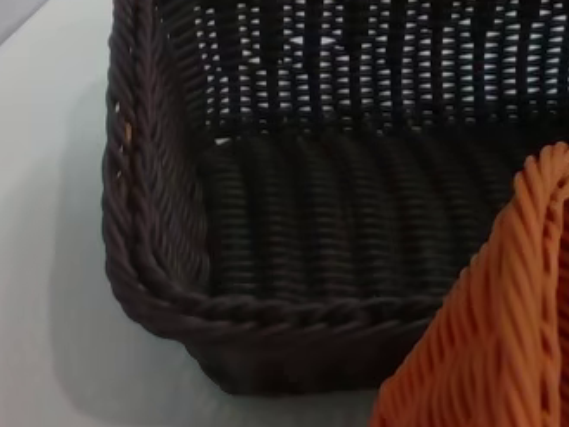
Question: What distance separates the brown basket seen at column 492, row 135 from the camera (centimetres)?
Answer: Close to 63.9 cm.

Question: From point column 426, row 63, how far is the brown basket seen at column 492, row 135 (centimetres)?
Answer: Straight line: 6.1 cm.

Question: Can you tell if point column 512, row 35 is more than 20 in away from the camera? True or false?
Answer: true

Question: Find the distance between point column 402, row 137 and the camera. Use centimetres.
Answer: The camera is 63.3 cm from point column 402, row 137.

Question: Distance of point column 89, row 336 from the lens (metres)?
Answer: That's 0.531 m.

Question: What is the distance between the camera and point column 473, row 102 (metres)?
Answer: I'd estimate 0.642 m.

